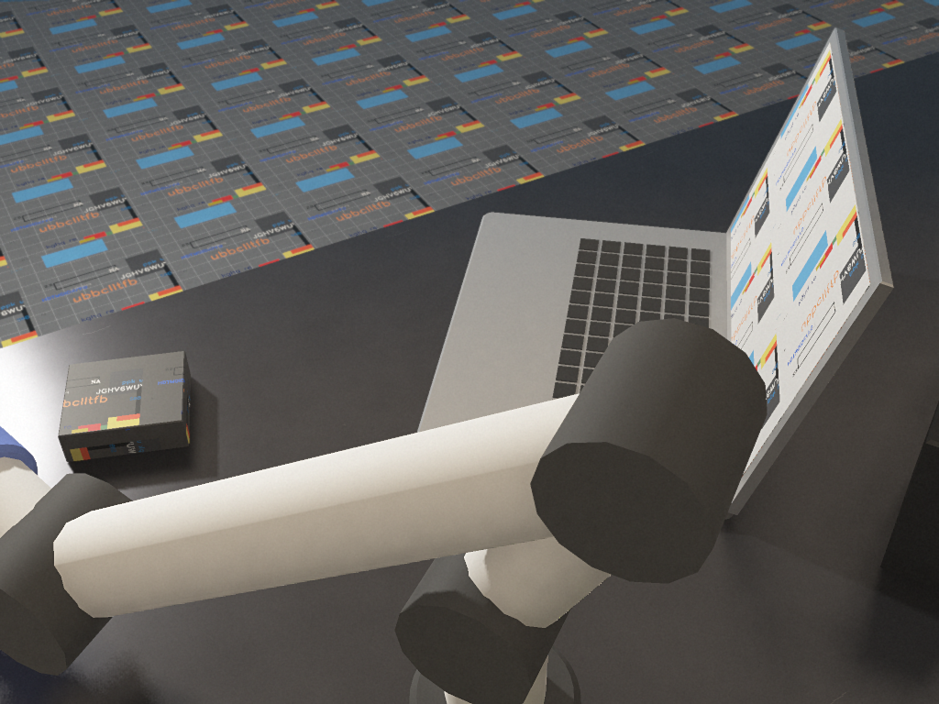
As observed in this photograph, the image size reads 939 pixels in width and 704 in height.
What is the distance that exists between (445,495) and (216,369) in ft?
1.472

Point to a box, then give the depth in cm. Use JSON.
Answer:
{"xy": [126, 406], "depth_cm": 77.6}

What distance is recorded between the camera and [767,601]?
67.5cm

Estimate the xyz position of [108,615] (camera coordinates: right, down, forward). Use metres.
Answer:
(-0.180, 0.132, 0.549)

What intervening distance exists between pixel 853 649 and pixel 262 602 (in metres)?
0.356

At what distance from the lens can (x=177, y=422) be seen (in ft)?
2.509

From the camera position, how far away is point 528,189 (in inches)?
40.91

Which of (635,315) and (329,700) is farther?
(635,315)

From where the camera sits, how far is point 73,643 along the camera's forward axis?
0.539 m

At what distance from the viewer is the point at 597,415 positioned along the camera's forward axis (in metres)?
0.397

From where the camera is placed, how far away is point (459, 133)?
2.518 m

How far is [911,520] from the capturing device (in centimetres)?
65.7

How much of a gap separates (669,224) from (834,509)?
347 millimetres

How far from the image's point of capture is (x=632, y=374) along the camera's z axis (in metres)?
0.411

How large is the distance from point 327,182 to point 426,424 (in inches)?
65.23

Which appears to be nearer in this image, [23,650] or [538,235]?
[23,650]

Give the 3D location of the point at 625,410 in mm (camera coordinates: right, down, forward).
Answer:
(56, 21, 394)

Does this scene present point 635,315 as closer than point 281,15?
Yes
